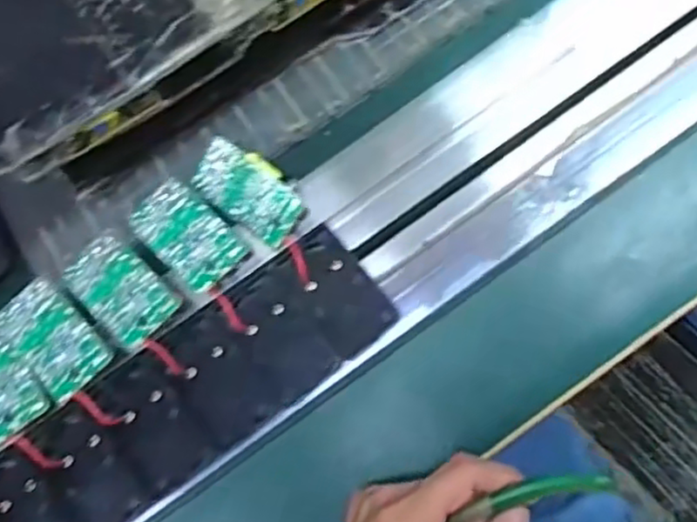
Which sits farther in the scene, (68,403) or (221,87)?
(221,87)

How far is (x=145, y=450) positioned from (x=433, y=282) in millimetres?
188

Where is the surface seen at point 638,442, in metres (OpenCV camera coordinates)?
(0.422, 0.263, 1.014)

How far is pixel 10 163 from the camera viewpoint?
1.219 feet

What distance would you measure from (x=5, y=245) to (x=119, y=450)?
0.18 metres

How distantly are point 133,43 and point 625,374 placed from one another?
785 mm

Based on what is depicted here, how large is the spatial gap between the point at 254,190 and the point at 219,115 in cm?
12.4

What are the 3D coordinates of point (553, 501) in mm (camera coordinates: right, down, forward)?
(159, 185, 542)

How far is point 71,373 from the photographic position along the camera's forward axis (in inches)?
15.17

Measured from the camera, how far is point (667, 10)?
43.9cm

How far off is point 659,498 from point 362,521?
82.0 centimetres

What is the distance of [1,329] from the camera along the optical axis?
39.1 centimetres

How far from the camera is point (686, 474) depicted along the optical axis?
975 mm

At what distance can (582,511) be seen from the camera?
550 mm

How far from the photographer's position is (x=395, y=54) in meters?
0.48

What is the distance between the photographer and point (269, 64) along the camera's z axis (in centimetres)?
47.1

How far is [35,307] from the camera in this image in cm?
38.9

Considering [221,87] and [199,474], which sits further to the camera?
[221,87]

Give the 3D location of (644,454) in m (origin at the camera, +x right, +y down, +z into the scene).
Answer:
(0.433, 0.282, 1.020)

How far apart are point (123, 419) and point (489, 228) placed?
237 millimetres
